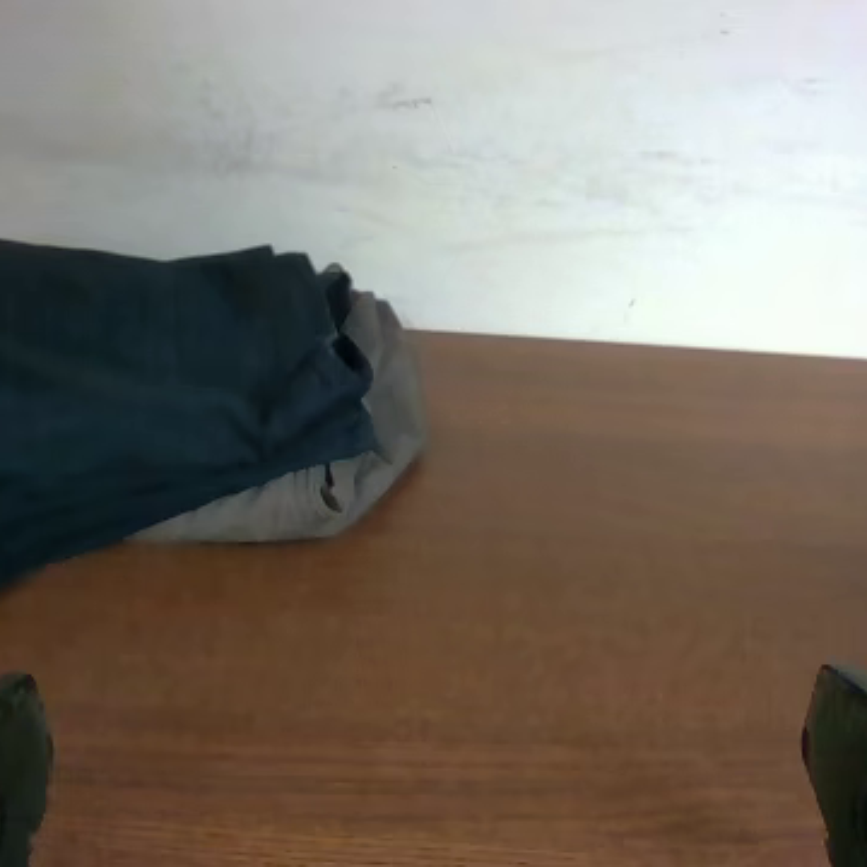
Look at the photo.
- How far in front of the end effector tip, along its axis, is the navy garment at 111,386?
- 298mm.
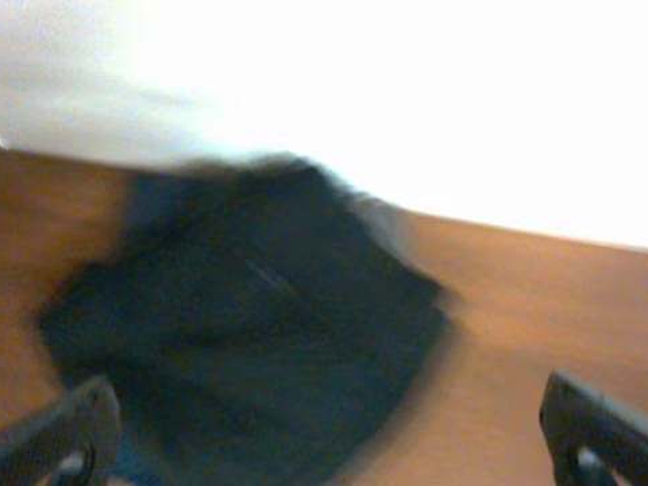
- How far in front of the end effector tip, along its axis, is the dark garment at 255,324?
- 254mm.
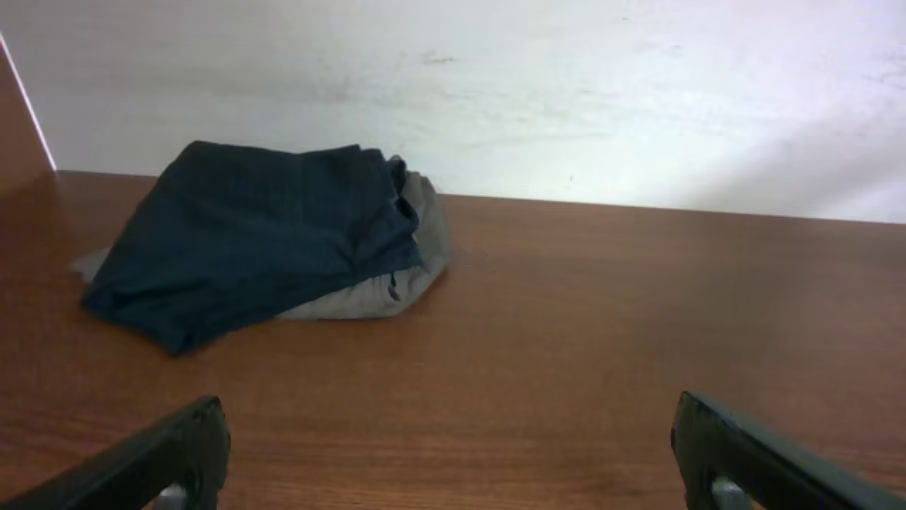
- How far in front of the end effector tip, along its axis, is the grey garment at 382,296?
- 246mm.
